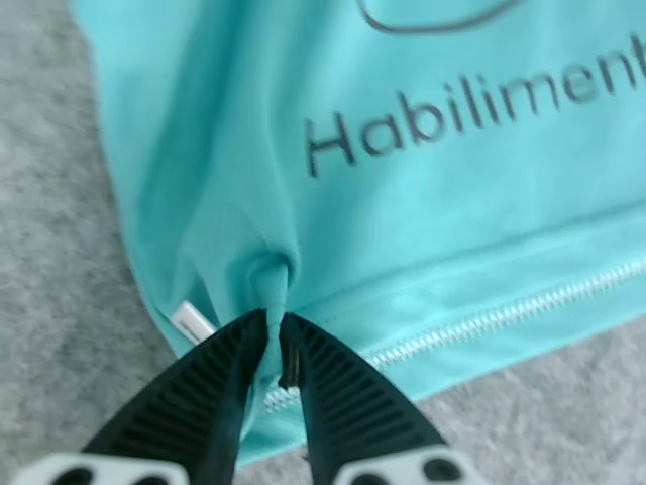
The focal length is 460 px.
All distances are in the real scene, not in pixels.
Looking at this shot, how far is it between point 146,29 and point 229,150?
44mm

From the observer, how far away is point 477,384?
150mm

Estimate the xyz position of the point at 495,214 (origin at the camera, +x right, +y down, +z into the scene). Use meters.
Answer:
(0.058, -0.007, 0.149)

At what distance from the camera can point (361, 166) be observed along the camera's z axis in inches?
5.70

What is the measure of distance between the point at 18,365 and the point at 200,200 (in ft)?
0.262

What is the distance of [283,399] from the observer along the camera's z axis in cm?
13.4

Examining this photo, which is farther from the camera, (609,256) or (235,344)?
(609,256)

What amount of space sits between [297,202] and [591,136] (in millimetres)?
101

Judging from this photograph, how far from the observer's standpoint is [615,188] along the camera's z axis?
15.2 centimetres

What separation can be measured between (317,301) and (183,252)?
0.044m

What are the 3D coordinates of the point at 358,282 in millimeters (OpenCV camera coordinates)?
(13, 14, 142)

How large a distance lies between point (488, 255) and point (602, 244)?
0.038 metres

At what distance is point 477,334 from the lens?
14.2cm

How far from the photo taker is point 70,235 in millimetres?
152

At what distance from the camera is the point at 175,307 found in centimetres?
13.8

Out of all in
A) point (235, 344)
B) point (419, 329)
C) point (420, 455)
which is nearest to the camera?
point (420, 455)

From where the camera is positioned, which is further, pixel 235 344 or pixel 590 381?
pixel 590 381

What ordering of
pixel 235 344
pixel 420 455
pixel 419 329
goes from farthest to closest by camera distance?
1. pixel 419 329
2. pixel 235 344
3. pixel 420 455

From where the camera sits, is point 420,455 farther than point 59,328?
No

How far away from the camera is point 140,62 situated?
141 millimetres

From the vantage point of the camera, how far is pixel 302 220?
14.3 cm

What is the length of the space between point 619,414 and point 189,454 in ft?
0.478

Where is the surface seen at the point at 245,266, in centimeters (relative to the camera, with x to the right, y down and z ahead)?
(-2.1, 0.9, 13.7)
